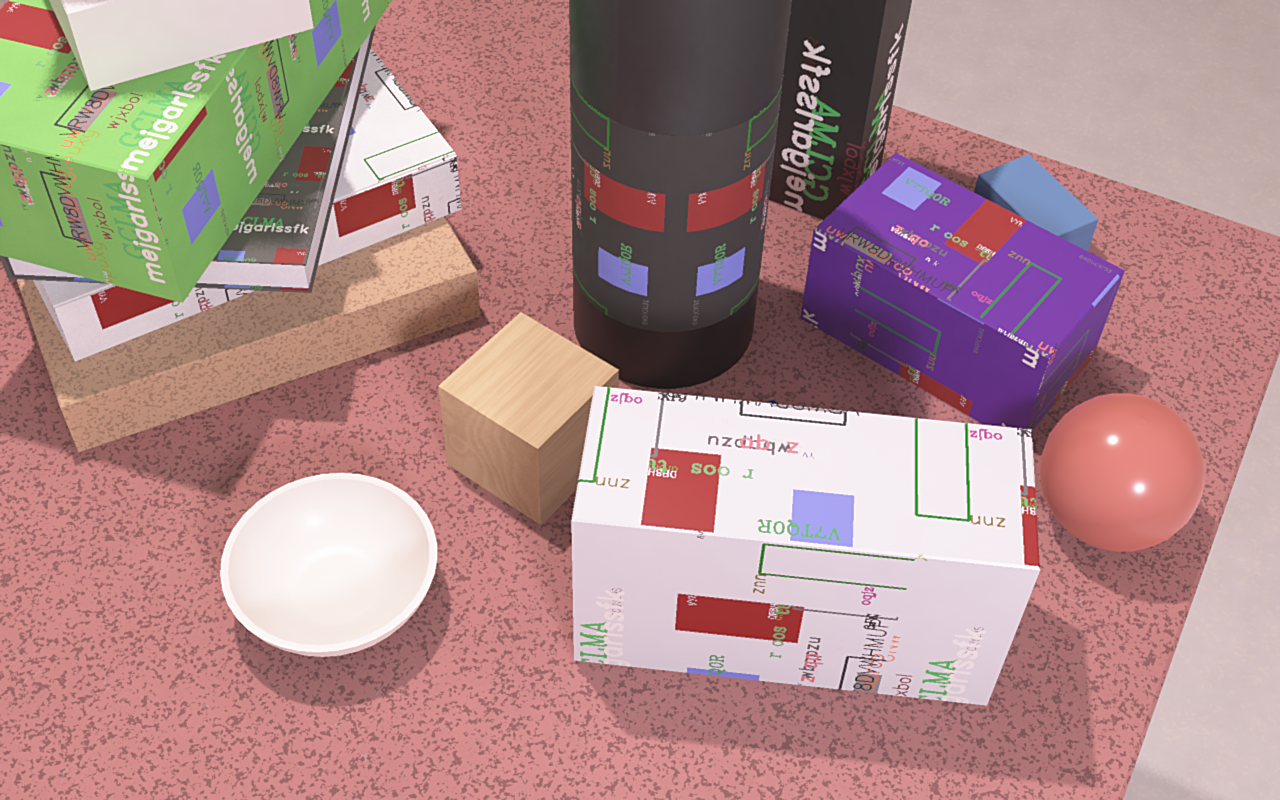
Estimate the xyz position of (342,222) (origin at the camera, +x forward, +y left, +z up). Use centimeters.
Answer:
(72.8, 13.8, 8.2)

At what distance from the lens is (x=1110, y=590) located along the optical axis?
67.2 centimetres

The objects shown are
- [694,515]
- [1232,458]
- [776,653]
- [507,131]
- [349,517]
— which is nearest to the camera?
[694,515]

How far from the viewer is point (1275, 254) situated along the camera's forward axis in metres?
0.805

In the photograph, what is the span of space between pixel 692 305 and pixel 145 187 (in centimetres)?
23.6

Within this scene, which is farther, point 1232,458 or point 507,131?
point 507,131

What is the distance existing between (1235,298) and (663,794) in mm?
394

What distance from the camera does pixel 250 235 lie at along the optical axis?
2.217ft

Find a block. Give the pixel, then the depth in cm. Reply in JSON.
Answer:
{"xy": [523, 415], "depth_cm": 65.6}

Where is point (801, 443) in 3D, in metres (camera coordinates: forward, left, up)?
(0.592, -0.061, -0.016)

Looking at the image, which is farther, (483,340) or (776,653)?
(483,340)

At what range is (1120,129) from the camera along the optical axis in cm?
201.4

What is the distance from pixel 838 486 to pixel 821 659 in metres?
0.082

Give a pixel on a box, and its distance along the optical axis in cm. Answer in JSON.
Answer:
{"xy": [802, 544], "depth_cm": 56.4}

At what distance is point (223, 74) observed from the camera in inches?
25.03

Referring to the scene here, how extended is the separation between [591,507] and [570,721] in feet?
0.346

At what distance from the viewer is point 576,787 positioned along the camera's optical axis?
0.609 metres

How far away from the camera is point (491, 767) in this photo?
2.012ft

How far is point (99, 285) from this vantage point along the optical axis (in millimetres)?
679
